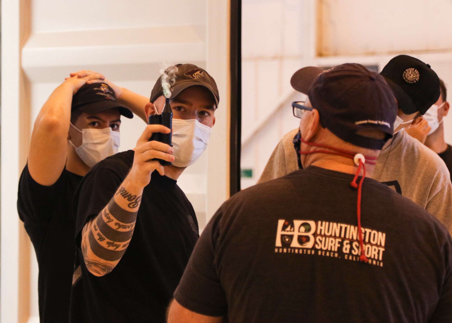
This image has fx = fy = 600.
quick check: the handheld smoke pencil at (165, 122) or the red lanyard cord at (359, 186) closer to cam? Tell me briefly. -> Should be the red lanyard cord.
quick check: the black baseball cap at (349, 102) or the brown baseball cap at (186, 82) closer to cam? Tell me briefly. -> Should be the black baseball cap.
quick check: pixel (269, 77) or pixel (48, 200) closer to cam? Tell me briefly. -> Should be pixel (48, 200).
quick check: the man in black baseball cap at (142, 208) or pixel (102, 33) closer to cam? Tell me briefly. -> Should be the man in black baseball cap at (142, 208).
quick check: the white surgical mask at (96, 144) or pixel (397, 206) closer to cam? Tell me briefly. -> Should be pixel (397, 206).
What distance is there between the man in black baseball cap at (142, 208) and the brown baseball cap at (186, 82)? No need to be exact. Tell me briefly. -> I'd say 0.4 meters.
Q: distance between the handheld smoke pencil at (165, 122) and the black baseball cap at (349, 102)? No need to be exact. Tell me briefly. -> approx 0.5 meters
